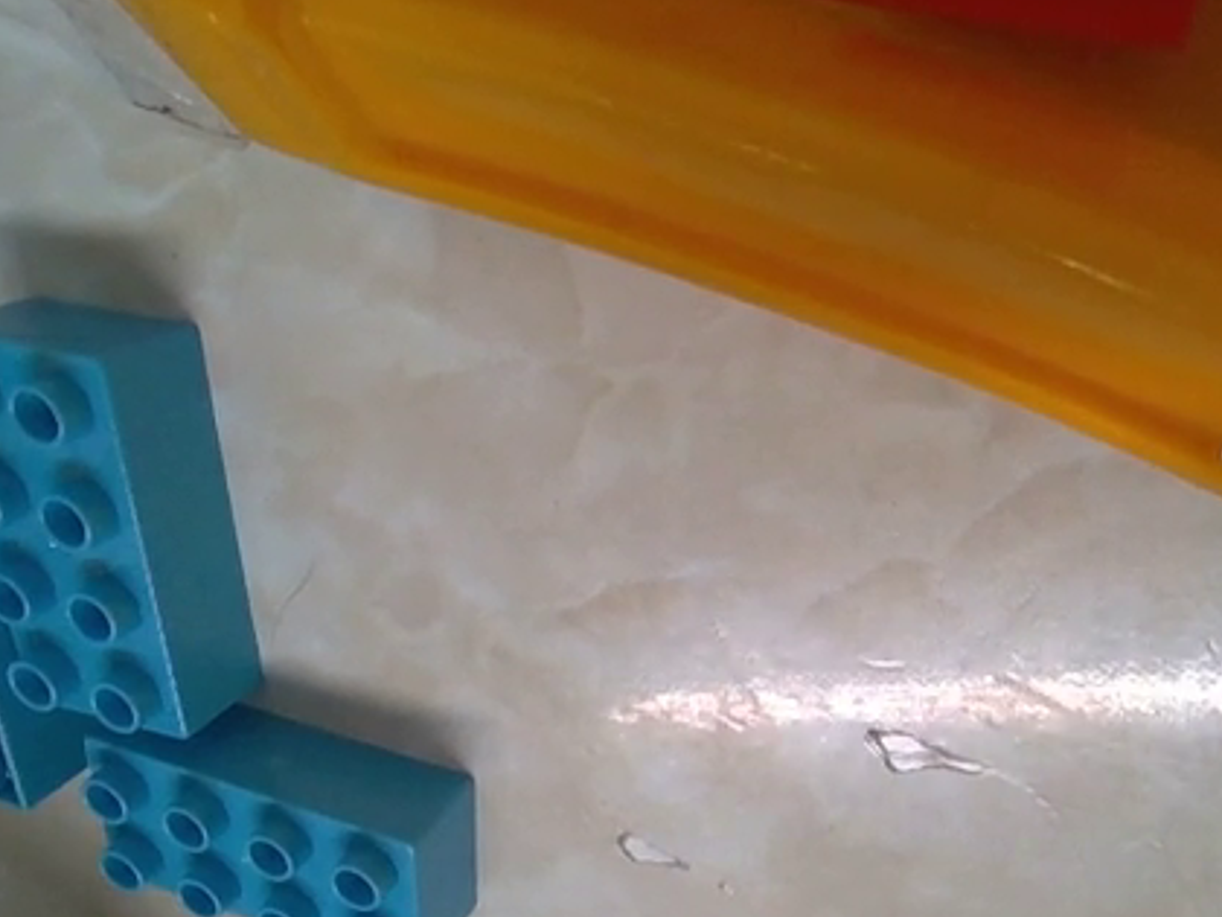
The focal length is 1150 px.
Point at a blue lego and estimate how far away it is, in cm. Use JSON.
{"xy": [74, 409], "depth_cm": 15.5}
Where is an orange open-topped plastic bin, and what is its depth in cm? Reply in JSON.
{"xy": [539, 68], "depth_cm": 9.2}
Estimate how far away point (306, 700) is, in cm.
19.9
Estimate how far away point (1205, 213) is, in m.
0.09
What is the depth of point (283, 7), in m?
0.10
